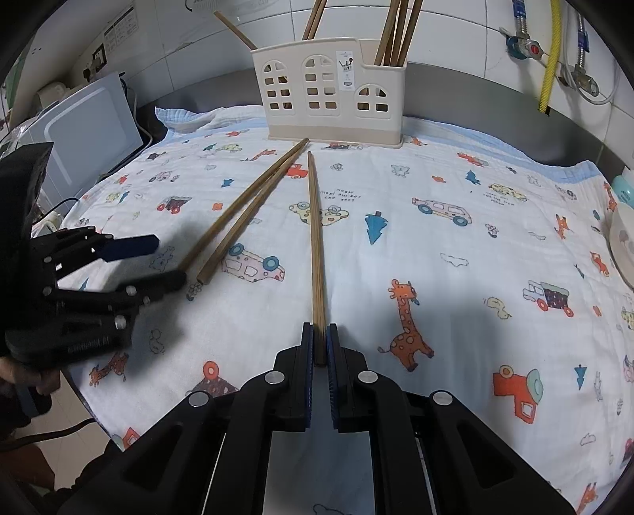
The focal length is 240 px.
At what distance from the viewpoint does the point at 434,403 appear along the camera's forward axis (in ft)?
0.199

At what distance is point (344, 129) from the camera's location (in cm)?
26.9

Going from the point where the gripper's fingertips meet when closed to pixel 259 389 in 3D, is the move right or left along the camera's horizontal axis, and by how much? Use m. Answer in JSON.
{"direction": "left", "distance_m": 0.019}

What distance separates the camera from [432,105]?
300 mm

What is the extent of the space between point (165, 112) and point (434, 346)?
611mm

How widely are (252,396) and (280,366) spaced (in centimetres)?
2.2

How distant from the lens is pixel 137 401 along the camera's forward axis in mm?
106

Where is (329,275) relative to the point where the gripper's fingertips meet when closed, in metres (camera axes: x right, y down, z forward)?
(0.007, -0.033, 0.024)

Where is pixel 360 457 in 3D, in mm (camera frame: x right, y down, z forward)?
(21, 87, 87)

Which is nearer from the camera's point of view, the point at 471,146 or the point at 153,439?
the point at 153,439

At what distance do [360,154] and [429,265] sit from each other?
0.170 m

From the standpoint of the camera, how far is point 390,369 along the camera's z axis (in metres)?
0.113

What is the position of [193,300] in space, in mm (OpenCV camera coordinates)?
(-85, 22, 152)

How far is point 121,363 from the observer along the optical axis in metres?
0.123

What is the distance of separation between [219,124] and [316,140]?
25.4 centimetres

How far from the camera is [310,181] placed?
22.0 centimetres

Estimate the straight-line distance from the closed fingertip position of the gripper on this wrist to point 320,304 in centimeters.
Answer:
1.9

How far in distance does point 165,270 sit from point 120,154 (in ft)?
1.675

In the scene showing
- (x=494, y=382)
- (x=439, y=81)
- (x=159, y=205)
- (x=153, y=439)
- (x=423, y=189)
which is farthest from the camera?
(x=439, y=81)

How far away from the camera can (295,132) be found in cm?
29.6

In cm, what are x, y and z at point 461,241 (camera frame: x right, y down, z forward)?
(11.1, -2.1, 16.2)

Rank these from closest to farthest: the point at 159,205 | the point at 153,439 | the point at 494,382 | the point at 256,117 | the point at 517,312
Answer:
the point at 153,439 → the point at 494,382 → the point at 517,312 → the point at 159,205 → the point at 256,117

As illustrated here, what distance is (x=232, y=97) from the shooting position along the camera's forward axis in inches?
14.92

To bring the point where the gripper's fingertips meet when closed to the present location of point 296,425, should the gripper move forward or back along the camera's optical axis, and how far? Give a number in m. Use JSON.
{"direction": "back", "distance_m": 0.067}

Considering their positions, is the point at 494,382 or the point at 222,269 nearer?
the point at 494,382

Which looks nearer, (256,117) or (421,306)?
(421,306)

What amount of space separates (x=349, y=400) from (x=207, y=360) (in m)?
0.093
